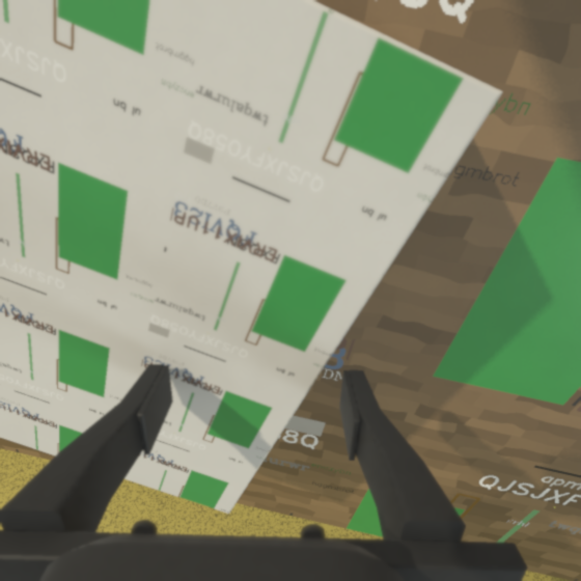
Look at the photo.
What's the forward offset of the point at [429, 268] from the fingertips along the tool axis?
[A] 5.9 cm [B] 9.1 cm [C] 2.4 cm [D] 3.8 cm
A
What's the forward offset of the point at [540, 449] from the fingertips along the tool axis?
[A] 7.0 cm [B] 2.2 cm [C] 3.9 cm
A
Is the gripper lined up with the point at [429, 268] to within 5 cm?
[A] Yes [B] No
B
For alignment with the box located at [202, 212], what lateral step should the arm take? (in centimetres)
left: 1.2 cm
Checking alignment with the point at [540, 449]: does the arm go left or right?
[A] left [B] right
B
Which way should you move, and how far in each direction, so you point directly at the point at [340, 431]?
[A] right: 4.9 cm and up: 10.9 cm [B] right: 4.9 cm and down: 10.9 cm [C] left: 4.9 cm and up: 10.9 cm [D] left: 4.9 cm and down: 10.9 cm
B
